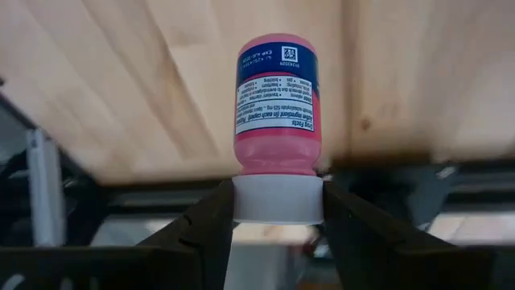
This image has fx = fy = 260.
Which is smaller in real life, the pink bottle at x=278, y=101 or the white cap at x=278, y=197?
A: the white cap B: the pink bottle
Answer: A
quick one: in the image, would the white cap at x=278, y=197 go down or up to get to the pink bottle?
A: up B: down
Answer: A
